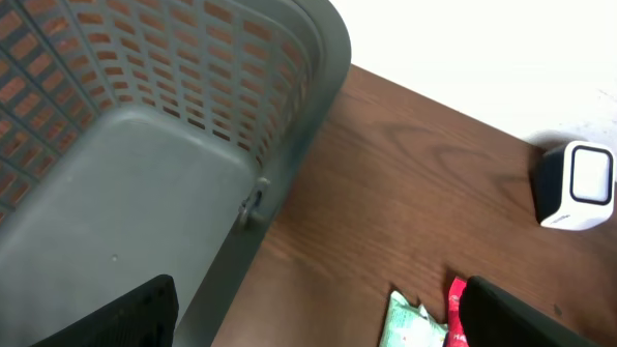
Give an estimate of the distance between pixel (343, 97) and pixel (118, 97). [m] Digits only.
0.329

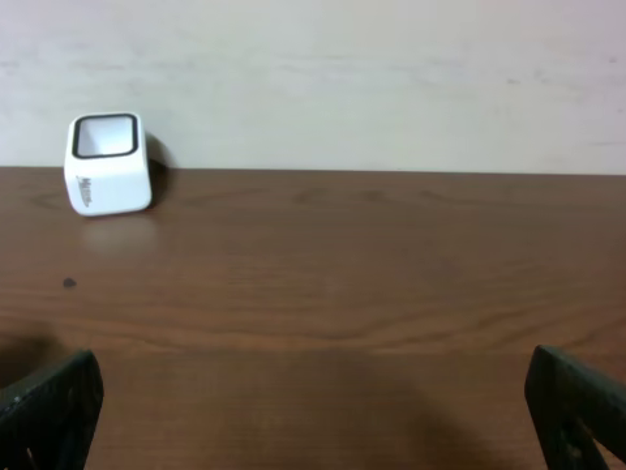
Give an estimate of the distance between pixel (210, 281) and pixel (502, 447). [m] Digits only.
0.261

